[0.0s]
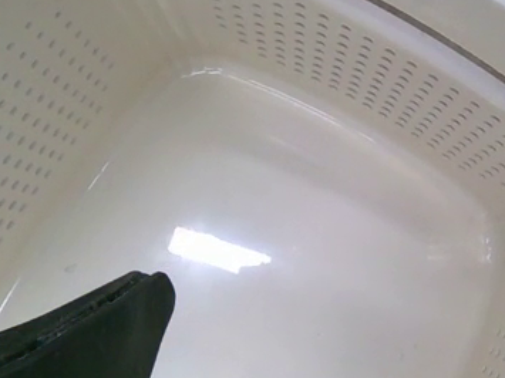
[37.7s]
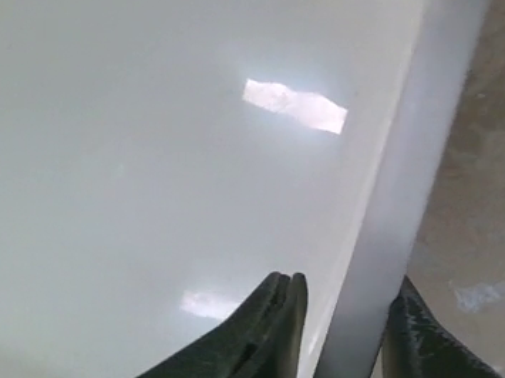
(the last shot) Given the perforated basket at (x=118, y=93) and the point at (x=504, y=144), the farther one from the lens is the perforated basket at (x=118, y=93).
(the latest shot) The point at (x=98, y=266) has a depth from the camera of 312 millimeters.
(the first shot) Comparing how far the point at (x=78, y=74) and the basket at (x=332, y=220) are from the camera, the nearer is the point at (x=78, y=74).
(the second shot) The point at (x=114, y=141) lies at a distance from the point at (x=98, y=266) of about 60 millimeters.
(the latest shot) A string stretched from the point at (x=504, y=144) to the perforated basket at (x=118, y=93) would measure 179 millimeters.
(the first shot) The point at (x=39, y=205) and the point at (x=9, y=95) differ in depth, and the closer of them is the point at (x=9, y=95).
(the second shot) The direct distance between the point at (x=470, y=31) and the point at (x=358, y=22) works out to 159 millimeters.
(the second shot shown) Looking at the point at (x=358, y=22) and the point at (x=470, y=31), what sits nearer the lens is the point at (x=470, y=31).
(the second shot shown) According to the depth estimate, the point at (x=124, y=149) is 303 millimeters from the camera.
